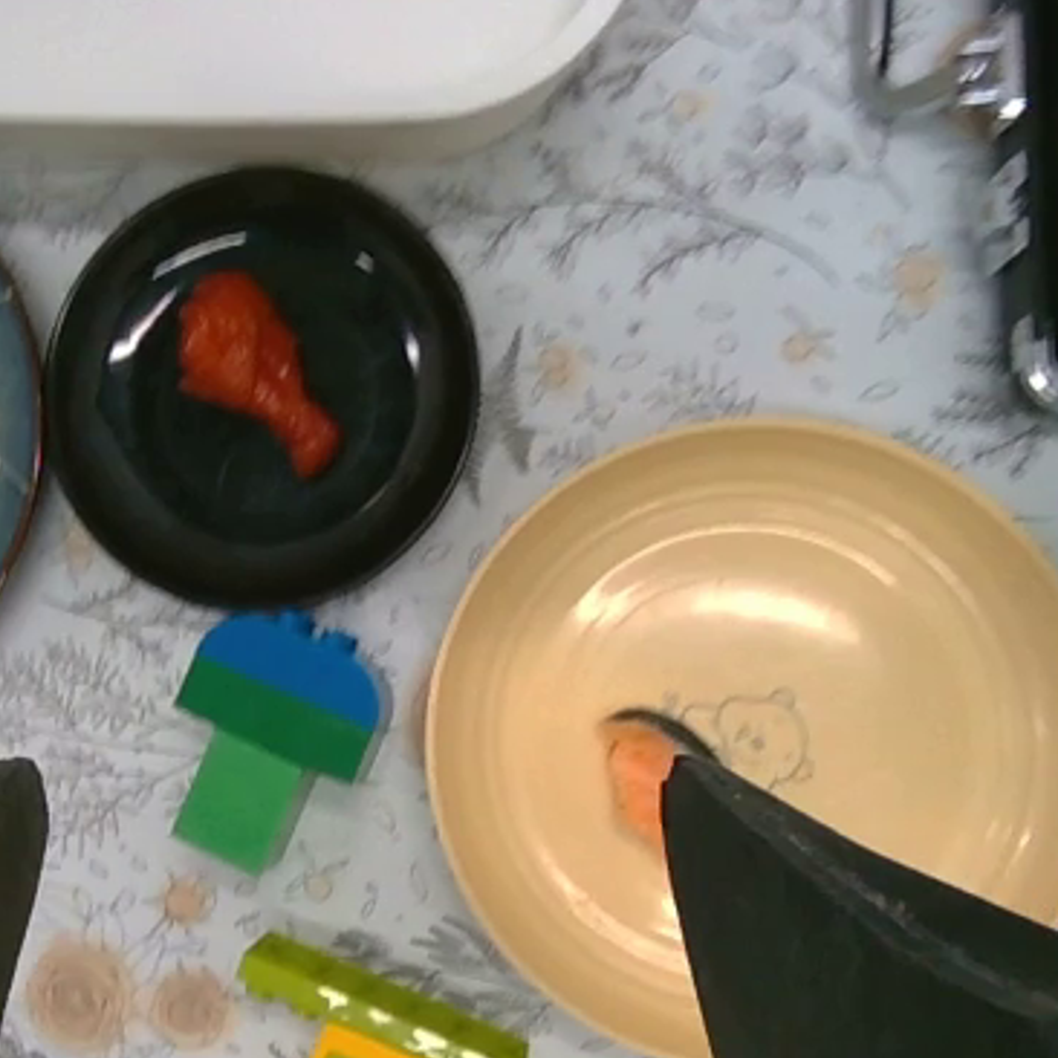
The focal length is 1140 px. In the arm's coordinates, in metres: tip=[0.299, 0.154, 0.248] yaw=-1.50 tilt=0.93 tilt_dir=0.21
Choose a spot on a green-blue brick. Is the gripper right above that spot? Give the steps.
Green-blue brick: pixel (276, 729)
Going straight down, the gripper lands at: (487, 727)
Offset right in the picture: about -0.066 m
Offset up in the picture: about -0.001 m
Picture right, in the arm's axes = (cos(yaw), sin(yaw)) = (cos(-1.50), sin(-1.50)) = (0.071, -0.997)
Picture up, in the arm's axes = (-sin(yaw), cos(yaw)) = (0.997, 0.071)
Move = offset right * picture right + offset up * picture up = -0.066 * (0.071, -0.997) + (-0.001) * (0.997, 0.071) = (-0.006, 0.066) m
Goal = tip + move = (0.299, 0.154) + (-0.006, 0.066) = (0.293, 0.220) m
Length of the move = sqrt((-0.006)^2 + 0.066^2) = 0.066 m
Lined up (within 0.02 m)? 0.066 >= 0.02, so no
